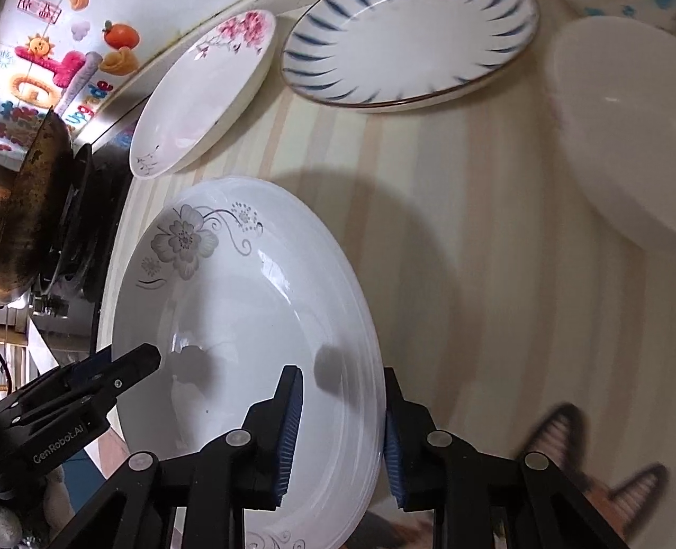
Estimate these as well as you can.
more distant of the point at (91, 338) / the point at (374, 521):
the point at (91, 338)
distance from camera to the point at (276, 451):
7.2 cm
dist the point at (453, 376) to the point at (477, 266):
5.1 cm
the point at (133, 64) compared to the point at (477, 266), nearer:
the point at (477, 266)
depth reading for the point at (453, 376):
13.6 cm
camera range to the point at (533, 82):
13.9 cm
